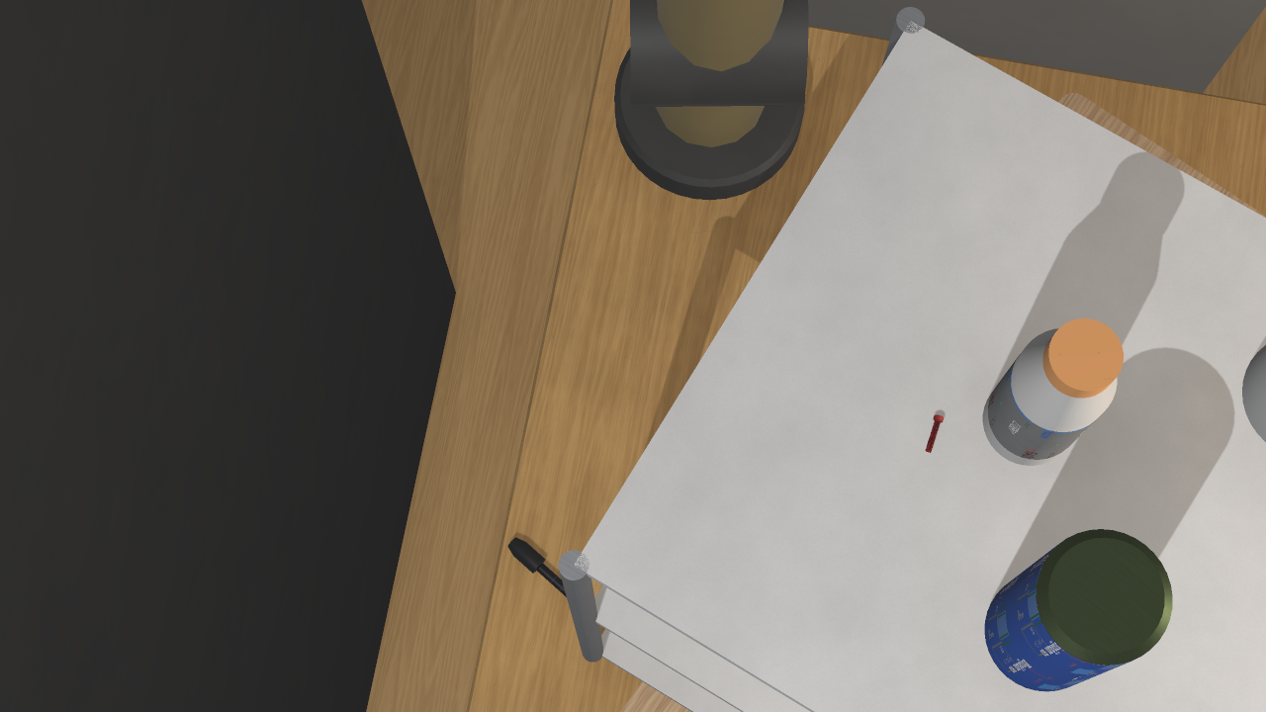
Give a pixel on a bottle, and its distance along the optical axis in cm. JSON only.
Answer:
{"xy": [1053, 392], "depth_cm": 85.4}

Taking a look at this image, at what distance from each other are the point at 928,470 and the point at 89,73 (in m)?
0.432

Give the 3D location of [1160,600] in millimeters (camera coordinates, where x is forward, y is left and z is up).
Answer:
(808, -204, -95)

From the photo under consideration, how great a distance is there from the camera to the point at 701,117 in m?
1.319

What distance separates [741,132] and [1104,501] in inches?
18.93

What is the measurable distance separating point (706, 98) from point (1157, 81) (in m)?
0.863

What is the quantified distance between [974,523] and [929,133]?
0.618ft

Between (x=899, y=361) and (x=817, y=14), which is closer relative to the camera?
(x=899, y=361)

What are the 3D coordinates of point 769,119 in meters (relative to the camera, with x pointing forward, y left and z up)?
(1.374, -0.090, 0.156)

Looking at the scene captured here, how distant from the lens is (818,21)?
1.990 metres

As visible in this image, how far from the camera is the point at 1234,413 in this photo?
0.962m

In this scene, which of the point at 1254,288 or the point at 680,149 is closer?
the point at 1254,288

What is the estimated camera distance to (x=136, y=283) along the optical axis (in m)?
1.117

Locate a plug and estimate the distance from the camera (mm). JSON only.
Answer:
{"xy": [534, 562], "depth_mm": 1328}

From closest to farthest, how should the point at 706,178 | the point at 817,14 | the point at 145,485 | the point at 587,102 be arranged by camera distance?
the point at 145,485 < the point at 706,178 < the point at 817,14 < the point at 587,102

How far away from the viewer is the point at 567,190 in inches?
94.04

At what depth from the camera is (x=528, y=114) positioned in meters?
2.411

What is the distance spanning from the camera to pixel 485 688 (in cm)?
132.1

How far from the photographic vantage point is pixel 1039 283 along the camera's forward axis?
977mm
